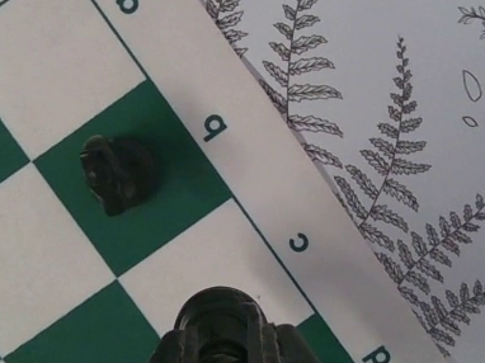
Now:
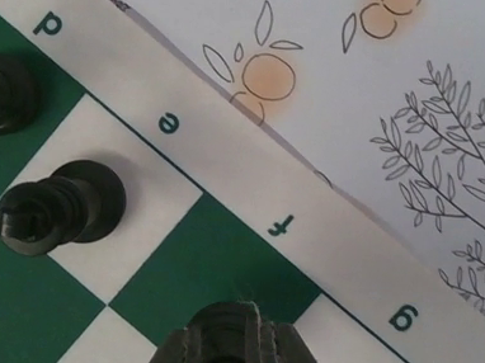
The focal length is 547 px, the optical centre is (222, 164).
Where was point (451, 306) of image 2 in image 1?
out of view
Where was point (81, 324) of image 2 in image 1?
out of view
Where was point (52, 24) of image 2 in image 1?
[380, 356]
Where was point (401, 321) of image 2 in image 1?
out of view
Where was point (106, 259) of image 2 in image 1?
out of view
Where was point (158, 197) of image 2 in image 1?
out of view
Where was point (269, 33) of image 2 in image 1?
out of view
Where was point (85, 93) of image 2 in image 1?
out of view
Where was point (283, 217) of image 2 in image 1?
out of view
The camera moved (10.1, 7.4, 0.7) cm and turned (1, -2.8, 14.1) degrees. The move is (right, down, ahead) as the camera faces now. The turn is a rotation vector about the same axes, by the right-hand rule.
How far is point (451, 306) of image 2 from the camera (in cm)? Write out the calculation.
In image 1: out of view, so can't triangulate
Estimated depth ≈ 13.0 cm
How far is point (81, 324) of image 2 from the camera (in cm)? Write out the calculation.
In image 1: out of view, so can't triangulate
Estimated depth ≈ 13.3 cm
